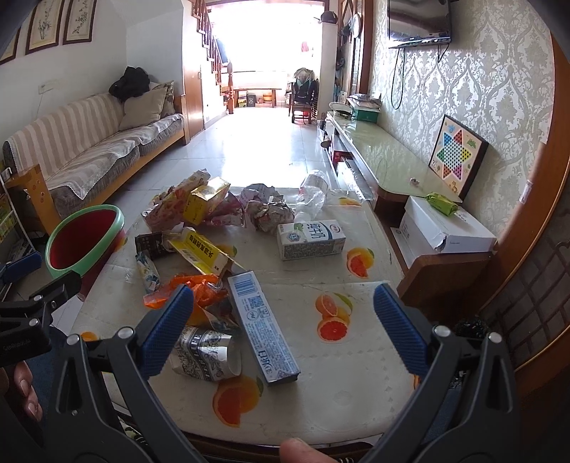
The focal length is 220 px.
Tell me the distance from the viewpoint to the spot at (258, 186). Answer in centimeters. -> roughly 45.4 cm
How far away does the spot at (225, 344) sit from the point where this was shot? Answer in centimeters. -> roughly 20.5 cm
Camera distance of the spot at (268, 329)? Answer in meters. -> roughly 0.219 m
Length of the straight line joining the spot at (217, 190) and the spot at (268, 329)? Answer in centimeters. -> roughly 28.7 cm
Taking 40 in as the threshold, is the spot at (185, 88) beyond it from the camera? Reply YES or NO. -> YES
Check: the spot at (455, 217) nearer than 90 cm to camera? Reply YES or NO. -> YES
